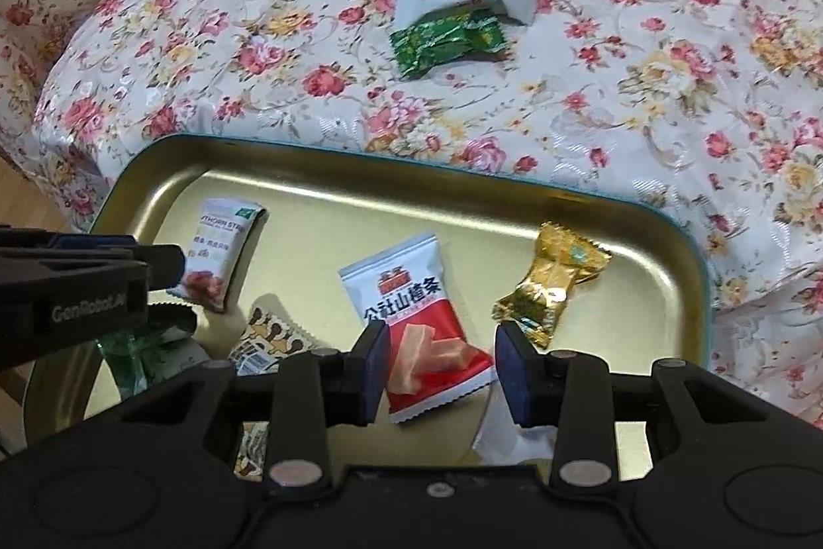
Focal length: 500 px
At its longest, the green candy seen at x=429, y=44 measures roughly 5.8 cm.
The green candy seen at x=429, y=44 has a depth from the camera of 24.3 cm.
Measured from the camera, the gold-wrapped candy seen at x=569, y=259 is 21.5 cm away.
